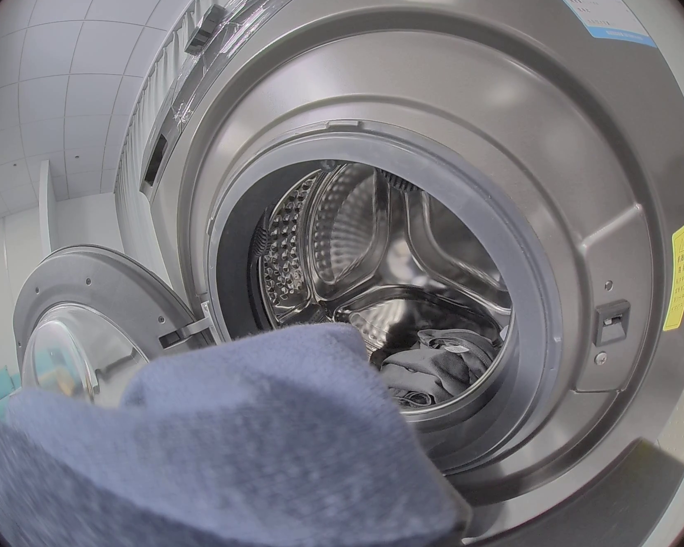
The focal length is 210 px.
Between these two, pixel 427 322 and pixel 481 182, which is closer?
pixel 481 182

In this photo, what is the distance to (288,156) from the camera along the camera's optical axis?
0.131 metres

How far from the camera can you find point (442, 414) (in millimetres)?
203

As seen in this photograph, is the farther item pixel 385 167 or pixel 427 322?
pixel 427 322

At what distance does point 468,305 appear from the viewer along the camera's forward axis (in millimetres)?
376

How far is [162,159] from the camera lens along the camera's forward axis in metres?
0.226

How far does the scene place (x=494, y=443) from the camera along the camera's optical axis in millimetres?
108

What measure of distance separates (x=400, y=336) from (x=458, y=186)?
45.7 cm

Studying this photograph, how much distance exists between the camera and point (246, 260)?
25.0cm

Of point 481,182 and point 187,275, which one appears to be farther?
point 187,275

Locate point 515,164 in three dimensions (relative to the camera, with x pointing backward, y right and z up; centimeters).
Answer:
(-7.7, 8.2, 5.2)

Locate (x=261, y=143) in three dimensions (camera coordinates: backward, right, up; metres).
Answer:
(-0.148, -0.064, 0.103)

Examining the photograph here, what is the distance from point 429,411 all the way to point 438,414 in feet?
0.051

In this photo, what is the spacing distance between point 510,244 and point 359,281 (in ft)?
1.271

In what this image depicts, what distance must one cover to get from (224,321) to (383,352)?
0.362 meters

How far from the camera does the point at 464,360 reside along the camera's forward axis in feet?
0.878

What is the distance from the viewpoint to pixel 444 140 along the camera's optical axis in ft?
0.298

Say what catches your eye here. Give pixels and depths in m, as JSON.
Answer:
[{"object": "steel drum", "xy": [355, 227], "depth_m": 0.450}]
